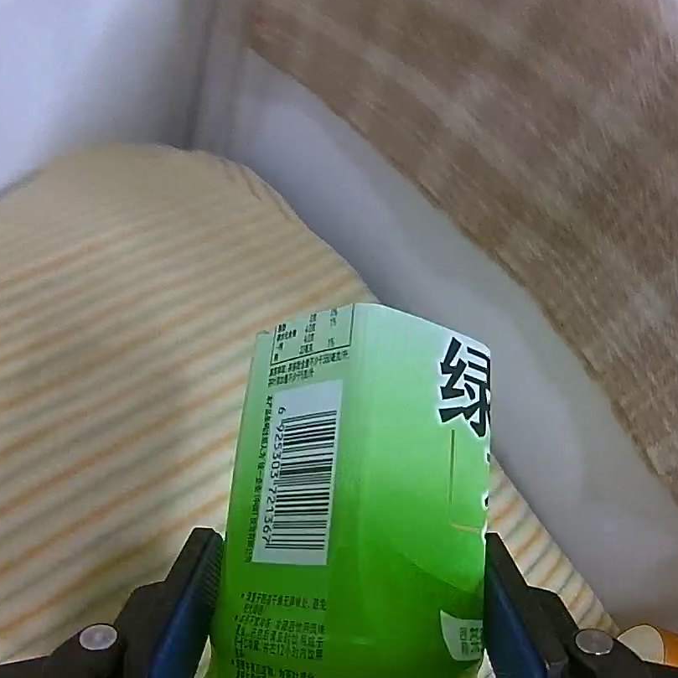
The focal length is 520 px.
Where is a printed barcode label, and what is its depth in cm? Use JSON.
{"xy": [305, 416], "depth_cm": 10.0}
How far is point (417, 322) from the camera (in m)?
0.105
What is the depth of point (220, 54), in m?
0.253
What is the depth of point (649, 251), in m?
0.148
